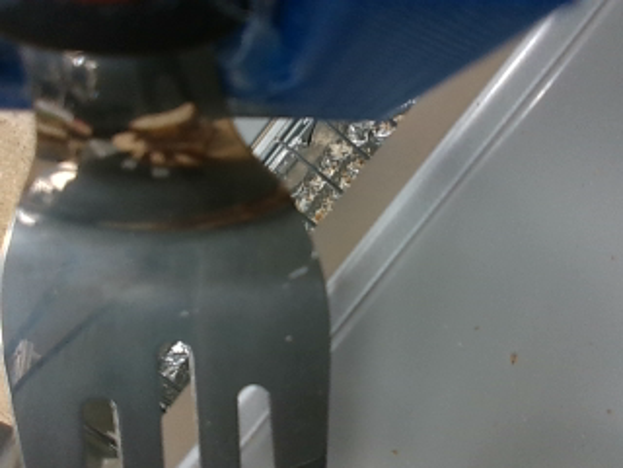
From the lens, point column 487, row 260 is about 14cm away.
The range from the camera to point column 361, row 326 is 14cm.
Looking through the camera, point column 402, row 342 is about 14cm away.
